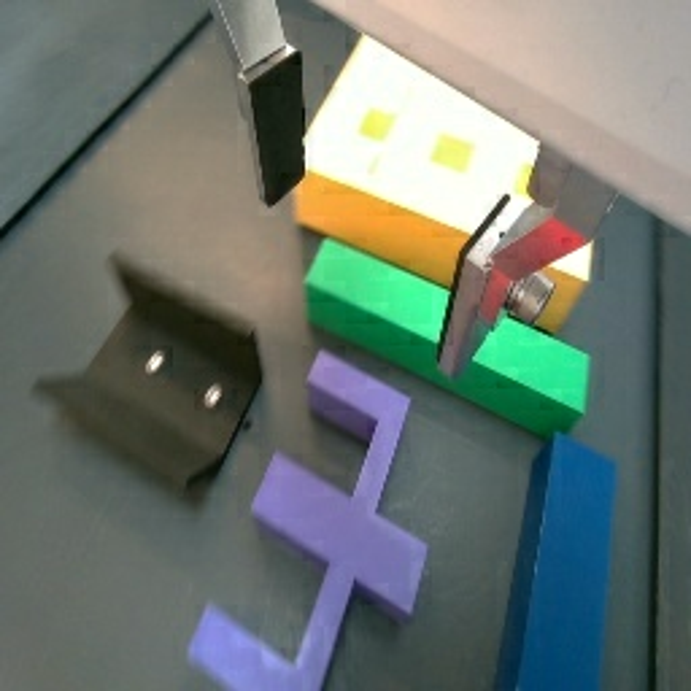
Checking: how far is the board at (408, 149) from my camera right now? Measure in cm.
It's about 34.8 cm away.
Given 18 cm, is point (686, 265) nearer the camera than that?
Nope.
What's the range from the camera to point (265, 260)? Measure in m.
Approximately 0.364 m.
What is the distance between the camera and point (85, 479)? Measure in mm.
Estimated at 280 mm.
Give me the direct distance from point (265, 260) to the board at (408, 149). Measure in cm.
Approximately 13.9 cm.
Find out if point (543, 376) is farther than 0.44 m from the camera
Nope.
